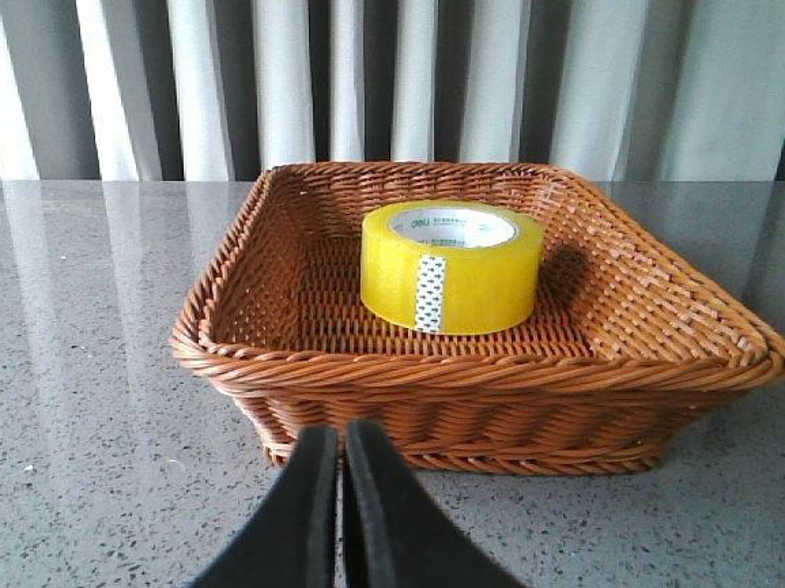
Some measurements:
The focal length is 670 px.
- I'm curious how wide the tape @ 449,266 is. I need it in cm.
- 10.5cm
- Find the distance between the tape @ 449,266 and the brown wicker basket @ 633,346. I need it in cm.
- 10.3cm
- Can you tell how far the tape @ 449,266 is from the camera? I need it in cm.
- 37.2cm
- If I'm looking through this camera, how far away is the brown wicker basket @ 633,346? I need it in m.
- 0.345m
